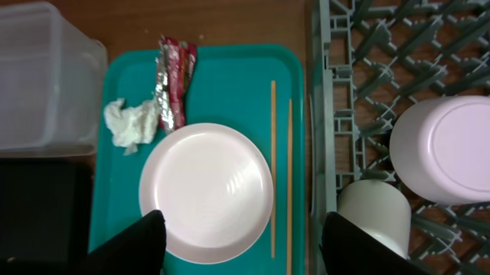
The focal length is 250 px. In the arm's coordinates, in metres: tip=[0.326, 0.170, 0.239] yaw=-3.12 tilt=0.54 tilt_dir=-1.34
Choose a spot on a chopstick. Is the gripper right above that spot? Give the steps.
Chopstick: at (272, 82)
Spot straight below the gripper: (266, 181)
Offset right in the image ≈ 0.009 m
Offset up in the image ≈ 0.138 m
Image right, in the arm's axes = (cos(yaw), sin(yaw)) = (cos(-3.12), sin(-3.12)) = (-1.000, -0.022)
Image up, in the arm's axes = (-sin(yaw), cos(yaw)) = (0.022, -1.000)
Move = offset right · image right + offset up · image up = 0.009 · (-1.000, -0.022) + 0.138 · (0.022, -1.000) = (-0.006, -0.138) m
Goal = tip + move = (0.326, 0.170) + (-0.006, -0.138) = (0.320, 0.032) m
Length of the move = √((-0.006)² + (-0.138)²) = 0.138 m
Lined up (within 0.02 m)? 0.138 ≥ 0.02, so no
